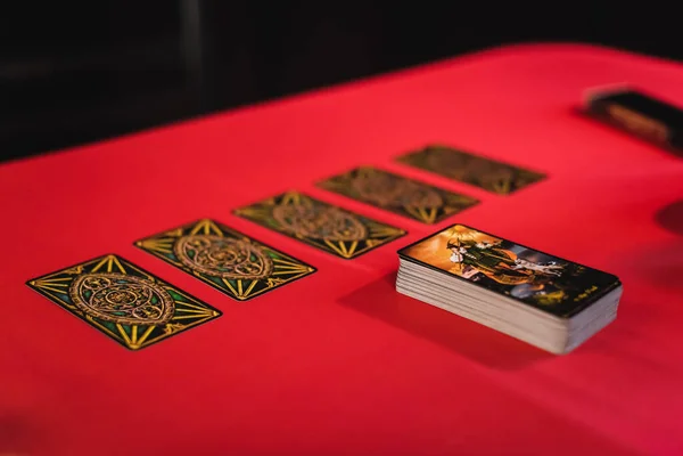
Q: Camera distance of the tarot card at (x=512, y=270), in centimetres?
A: 73.0 cm.
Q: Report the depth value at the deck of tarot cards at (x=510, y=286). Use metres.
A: 0.711 m.
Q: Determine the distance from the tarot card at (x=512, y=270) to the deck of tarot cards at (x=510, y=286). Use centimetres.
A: 2.1 cm.
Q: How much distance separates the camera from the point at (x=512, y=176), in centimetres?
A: 93.4 cm.
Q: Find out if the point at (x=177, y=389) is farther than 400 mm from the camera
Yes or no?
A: Yes.
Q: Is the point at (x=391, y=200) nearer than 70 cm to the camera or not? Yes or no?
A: No.
